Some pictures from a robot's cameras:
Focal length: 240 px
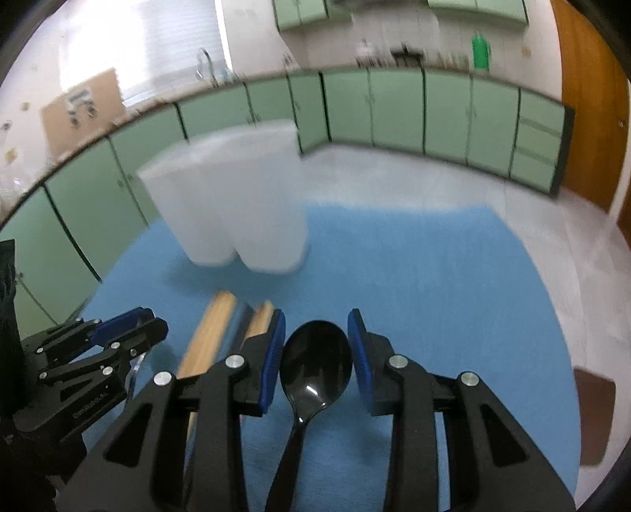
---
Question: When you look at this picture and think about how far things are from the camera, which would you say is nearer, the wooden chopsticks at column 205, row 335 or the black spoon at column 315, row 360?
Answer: the black spoon

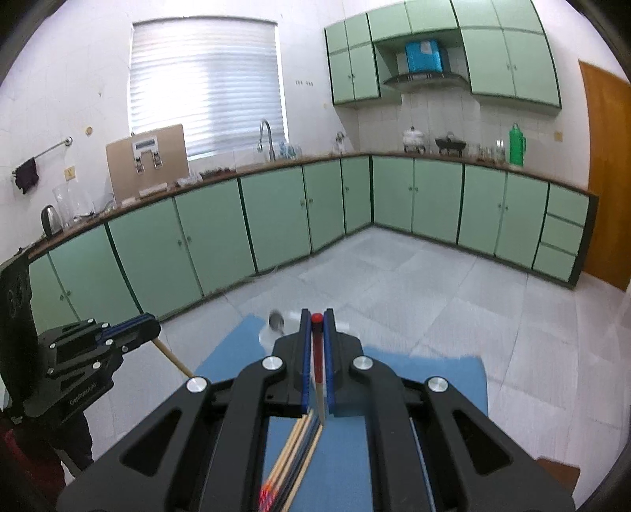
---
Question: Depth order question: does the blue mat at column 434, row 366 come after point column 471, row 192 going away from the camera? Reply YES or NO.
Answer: NO

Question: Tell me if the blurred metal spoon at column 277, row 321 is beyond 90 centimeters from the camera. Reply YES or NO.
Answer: NO

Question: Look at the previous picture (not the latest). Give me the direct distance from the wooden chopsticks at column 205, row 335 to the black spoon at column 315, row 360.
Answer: It's about 12.9 centimeters.

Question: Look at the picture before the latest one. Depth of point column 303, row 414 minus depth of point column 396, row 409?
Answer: 3.1 centimeters.

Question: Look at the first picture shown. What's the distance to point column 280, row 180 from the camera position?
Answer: 17.5 centimeters from the camera.

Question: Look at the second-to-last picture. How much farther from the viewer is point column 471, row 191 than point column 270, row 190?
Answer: I'd say 109.4 centimeters.

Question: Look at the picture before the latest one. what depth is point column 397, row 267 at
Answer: That's 22.3 centimeters.

